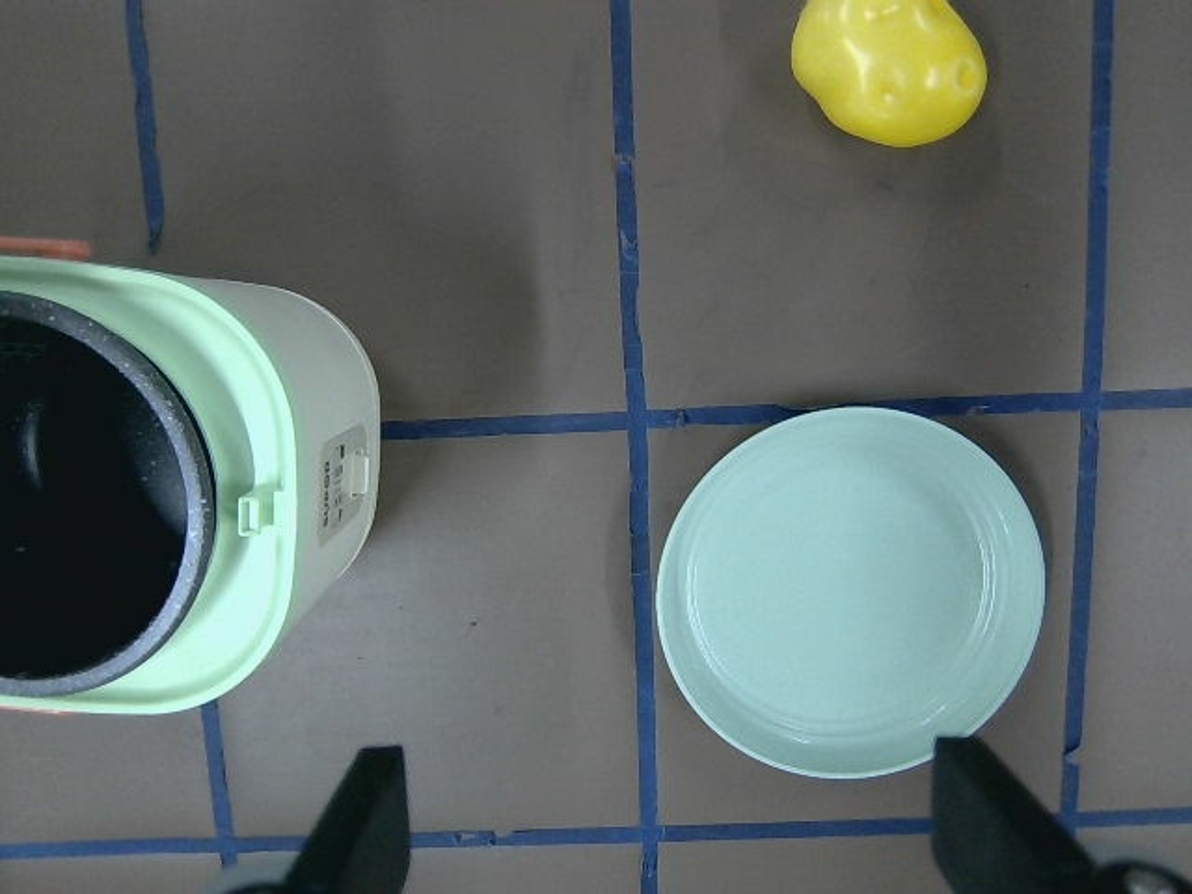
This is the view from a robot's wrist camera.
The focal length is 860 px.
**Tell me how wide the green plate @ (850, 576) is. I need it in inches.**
7.9

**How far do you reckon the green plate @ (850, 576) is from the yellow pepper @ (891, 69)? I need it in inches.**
9.9

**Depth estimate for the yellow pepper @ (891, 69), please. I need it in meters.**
0.383

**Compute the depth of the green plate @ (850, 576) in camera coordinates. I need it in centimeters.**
46.2

